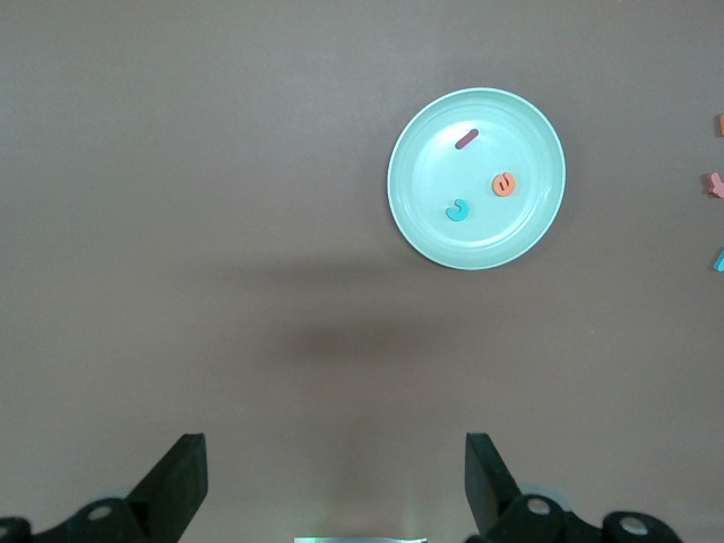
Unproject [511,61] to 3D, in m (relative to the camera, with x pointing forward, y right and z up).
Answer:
(0.475, 0.160, 0.235)

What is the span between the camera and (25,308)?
1.769 feet

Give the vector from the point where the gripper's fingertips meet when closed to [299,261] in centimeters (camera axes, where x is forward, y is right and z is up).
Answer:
(36.3, -6.9, 8.0)

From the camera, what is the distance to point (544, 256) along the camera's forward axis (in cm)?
52.9

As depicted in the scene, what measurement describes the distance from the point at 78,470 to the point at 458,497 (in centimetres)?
52.8

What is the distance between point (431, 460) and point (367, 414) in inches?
4.49

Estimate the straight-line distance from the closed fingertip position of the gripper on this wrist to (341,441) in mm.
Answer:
454

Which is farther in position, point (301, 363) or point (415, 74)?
point (301, 363)

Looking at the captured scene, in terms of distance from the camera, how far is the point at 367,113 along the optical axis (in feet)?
1.597

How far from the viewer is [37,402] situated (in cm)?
57.1

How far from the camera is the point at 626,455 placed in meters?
0.598

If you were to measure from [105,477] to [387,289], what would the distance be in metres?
0.473

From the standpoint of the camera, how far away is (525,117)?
0.473 metres

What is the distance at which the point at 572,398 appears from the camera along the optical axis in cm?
57.5

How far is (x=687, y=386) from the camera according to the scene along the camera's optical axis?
1.880 feet

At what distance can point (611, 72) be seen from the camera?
479 millimetres

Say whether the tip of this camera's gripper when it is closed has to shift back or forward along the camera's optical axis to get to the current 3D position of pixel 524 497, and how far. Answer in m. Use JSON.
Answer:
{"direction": "back", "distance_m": 0.054}

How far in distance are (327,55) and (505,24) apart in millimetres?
193

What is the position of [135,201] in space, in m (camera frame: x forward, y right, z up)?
(0.508, -0.269, 0.087)

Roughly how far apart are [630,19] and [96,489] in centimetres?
88.4

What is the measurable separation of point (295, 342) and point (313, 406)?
0.093 m

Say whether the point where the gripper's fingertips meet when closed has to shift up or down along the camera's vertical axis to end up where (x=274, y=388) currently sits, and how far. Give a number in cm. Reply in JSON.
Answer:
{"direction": "down", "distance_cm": 8.3}

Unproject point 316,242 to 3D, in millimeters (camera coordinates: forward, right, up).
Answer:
(521, -59, 40)

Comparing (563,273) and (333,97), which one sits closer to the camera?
(333,97)

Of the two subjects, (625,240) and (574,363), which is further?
(574,363)
